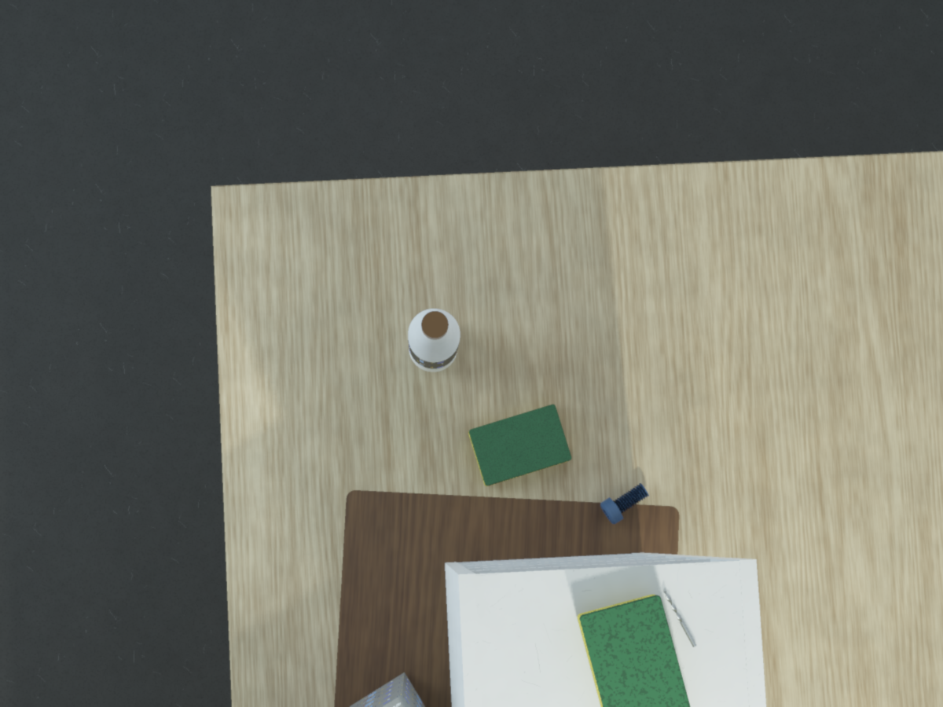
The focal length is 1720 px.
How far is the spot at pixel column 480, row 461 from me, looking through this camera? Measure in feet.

Estimated at 6.8 feet.

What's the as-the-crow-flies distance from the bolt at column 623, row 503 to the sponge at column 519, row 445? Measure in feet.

Straight line: 0.5 feet.

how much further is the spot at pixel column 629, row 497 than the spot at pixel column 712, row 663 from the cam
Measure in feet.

Just about 2.3 feet.

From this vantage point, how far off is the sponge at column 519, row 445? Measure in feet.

It's roughly 6.8 feet from the lens.

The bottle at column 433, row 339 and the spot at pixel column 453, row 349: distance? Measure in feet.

0.2 feet

